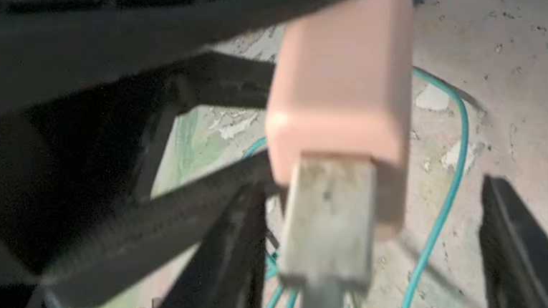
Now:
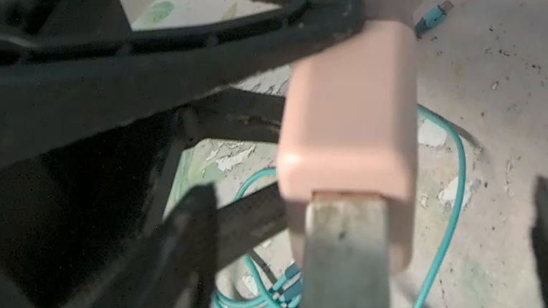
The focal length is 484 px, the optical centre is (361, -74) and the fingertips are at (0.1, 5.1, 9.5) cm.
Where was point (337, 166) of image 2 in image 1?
[327, 127]
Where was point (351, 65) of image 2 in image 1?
[344, 27]
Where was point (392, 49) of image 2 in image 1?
[387, 10]
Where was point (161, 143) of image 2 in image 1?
[153, 108]
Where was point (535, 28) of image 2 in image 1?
out of view
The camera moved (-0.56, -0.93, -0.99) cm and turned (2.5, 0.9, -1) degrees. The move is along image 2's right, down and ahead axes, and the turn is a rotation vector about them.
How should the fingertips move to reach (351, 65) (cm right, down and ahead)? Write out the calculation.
In image 1: (344, 27)
Lens distortion: small, but non-square pixels can throw off triangulation
Depth ≈ 10.3 cm
Right of the camera ≈ -0.2 cm
Down from the camera ≈ 2.8 cm
Offset = (right, down, depth) − fingertips = (-0.2, 2.8, 10.3) − (0.1, 5.1, 9.5) = (-0.3, -2.3, 0.8) cm
Between the fingers? no
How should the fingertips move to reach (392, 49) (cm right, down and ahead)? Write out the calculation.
In image 1: (387, 10)
Lens distortion: small, but non-square pixels can throw off triangulation
Depth ≈ 10.5 cm
Right of the camera ≈ 0.7 cm
Down from the camera ≈ 2.5 cm
Offset = (right, down, depth) − fingertips = (0.7, 2.5, 10.5) − (0.1, 5.1, 9.5) = (0.6, -2.6, 1.0) cm
Between the fingers? no
